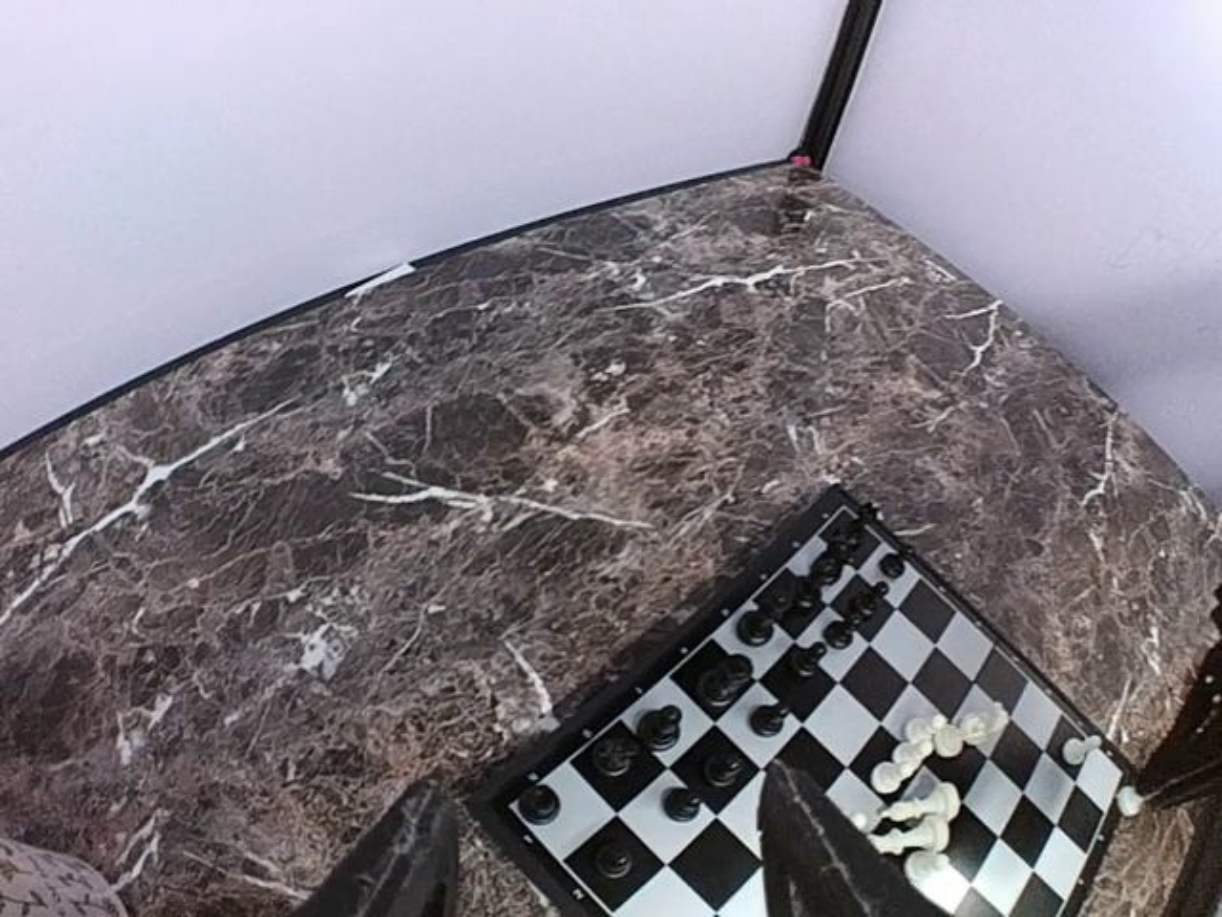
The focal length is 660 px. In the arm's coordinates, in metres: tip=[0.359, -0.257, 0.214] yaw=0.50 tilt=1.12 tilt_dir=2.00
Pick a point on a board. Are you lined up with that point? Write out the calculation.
Board: pixel (1033, 826)
Where the gripper would land if lowered vertically: (540, 877)
Offset right in the image: about 0.260 m
Offset up in the image: about -0.002 m
Image right, in the arm's axes = (cos(yaw), sin(yaw)) = (cos(0.50), sin(0.50)) = (0.878, 0.479)
Image up, in the arm's axes = (-sin(yaw), cos(yaw)) = (-0.479, 0.878)
Move = offset right * image right + offset up * image up = 0.260 * (0.878, 0.479) + (-0.002) * (-0.479, 0.878) = (0.229, 0.123) m
Target = tip + move = (0.359, -0.257) + (0.229, 0.123) = (0.588, -0.134) m
Length of the move = sqrt(0.229^2 + 0.123^2) = 0.260 m
Lined up (within 0.02 m)? 0.260 >= 0.02, so no
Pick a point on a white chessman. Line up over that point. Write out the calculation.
White chessman: pixel (930, 835)
Where the gripper would land if lowered vertically: (540, 877)
Offset right in the image: about 0.178 m
Offset up in the image: about 0.004 m
Image right, in the arm's axes = (cos(yaw), sin(yaw)) = (cos(0.50), sin(0.50)) = (0.878, 0.479)
Image up, in the arm's axes = (-sin(yaw), cos(yaw)) = (-0.479, 0.878)
Move = offset right * image right + offset up * image up = 0.178 * (0.878, 0.479) + 0.004 * (-0.479, 0.878) = (0.154, 0.089) m
Target = tip + move = (0.359, -0.257) + (0.154, 0.089) = (0.513, -0.168) m
Length of the move = sqrt(0.154^2 + 0.089^2) = 0.178 m
Lined up before the move (within 0.02 m)? 0.178 >= 0.02, so no
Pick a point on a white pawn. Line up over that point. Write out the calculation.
White pawn: pixel (1075, 749)
Where the gripper would land if lowered vertically: (540, 877)
Offset right in the image: about 0.300 m
Offset up in the image: about 0.034 m
Image right, in the arm's axes = (cos(yaw), sin(yaw)) = (cos(0.50), sin(0.50)) = (0.878, 0.479)
Image up, in the arm's axes = (-sin(yaw), cos(yaw)) = (-0.479, 0.878)
Move = offset right * image right + offset up * image up = 0.300 * (0.878, 0.479) + 0.034 * (-0.479, 0.878) = (0.247, 0.174) m
Target = tip + move = (0.359, -0.257) + (0.247, 0.174) = (0.606, -0.083) m
Length of the move = sqrt(0.247^2 + 0.174^2) = 0.302 m
Lined up before the move (within 0.02 m)? 0.302 >= 0.02, so no
